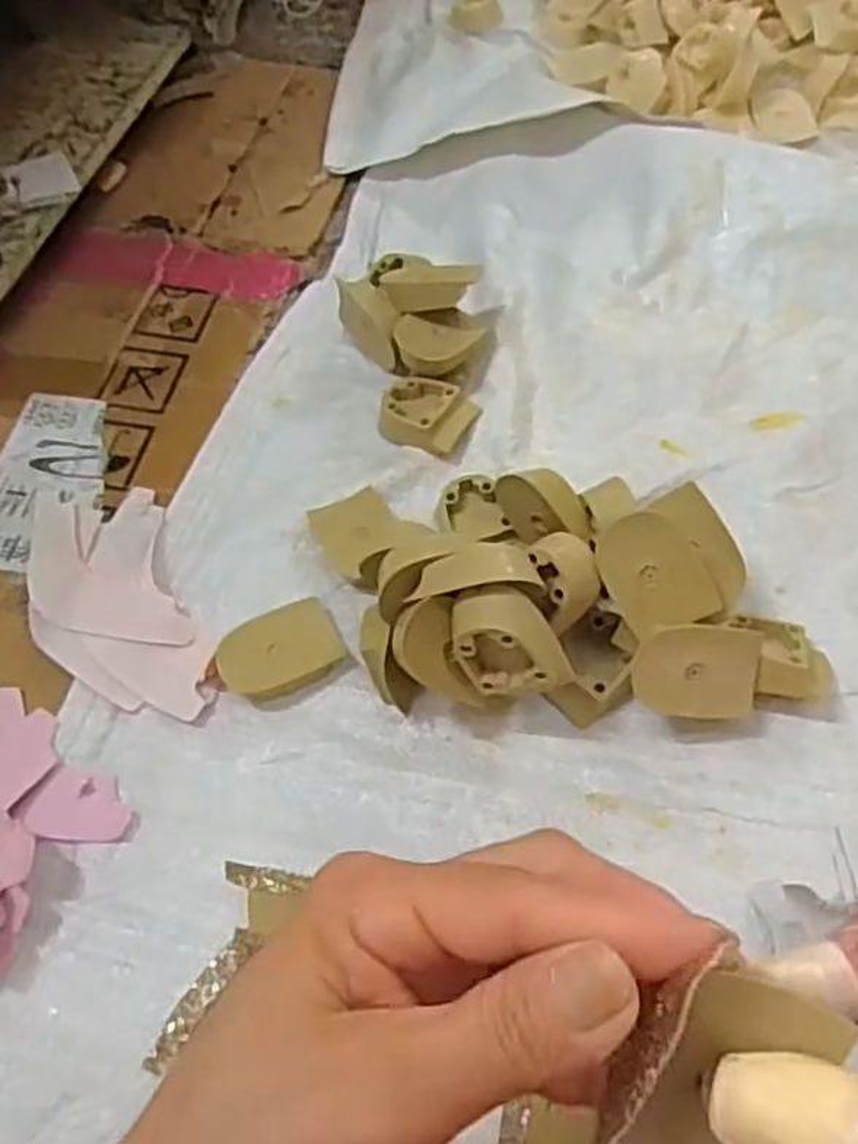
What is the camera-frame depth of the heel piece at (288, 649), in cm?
42.7
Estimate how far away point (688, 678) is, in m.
0.39
